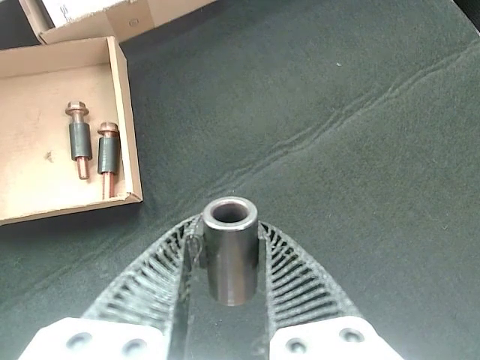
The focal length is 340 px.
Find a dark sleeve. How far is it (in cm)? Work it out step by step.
Pixel: (231, 258)
Edge pixels: (229, 196), (229, 305)
Size in pixels = 305 - 196 = 109 px
Actual size: about 4.1 cm
Distance from the camera = focal length * actual size / size in pixels = 340 * 4.1 / 109 = 12.8 cm
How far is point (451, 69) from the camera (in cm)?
36.3
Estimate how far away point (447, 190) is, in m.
0.331
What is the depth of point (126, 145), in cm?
29.4
